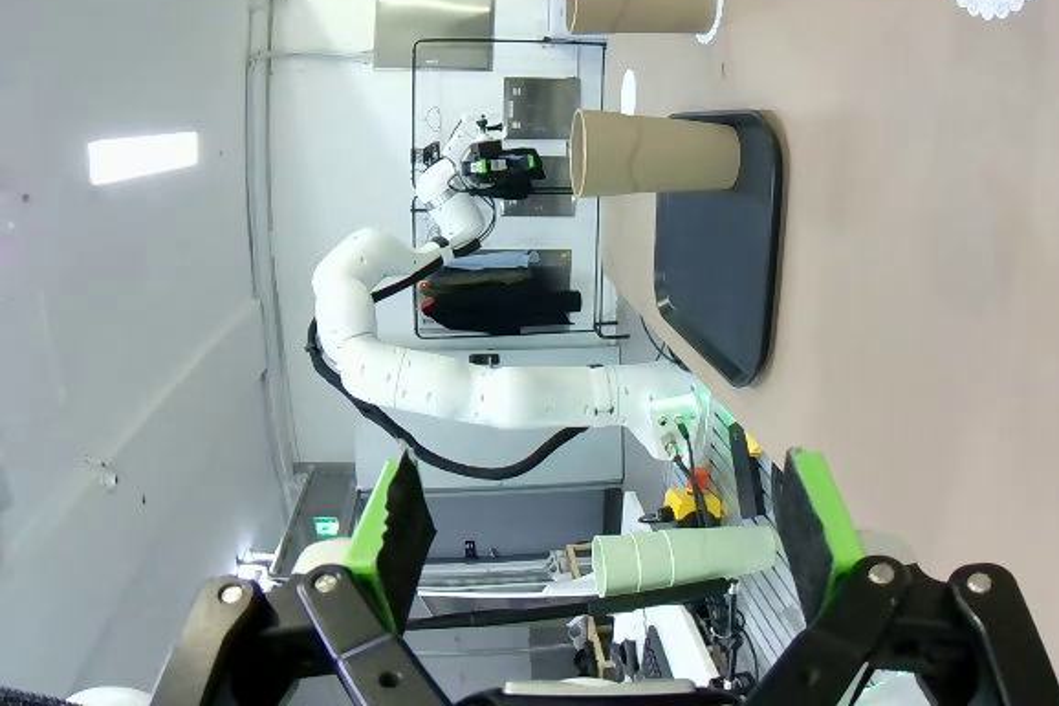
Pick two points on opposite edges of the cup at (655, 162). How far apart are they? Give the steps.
True span ≈ 7.0 cm
Edges: (655, 118), (655, 191)
Apparent span = 191 - 118 = 73 px
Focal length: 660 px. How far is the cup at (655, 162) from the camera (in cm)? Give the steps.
Distance from the camera = focal length · true span / apparent span = 660 · 7.0 / 73 = 63.3 cm
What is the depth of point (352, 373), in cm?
108.2
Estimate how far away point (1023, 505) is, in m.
0.278
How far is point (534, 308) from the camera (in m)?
4.308
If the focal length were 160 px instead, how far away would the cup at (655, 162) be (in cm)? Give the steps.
Distance from the camera = focal length · true span / apparent span = 160 · 7.0 / 73 = 15.3 cm
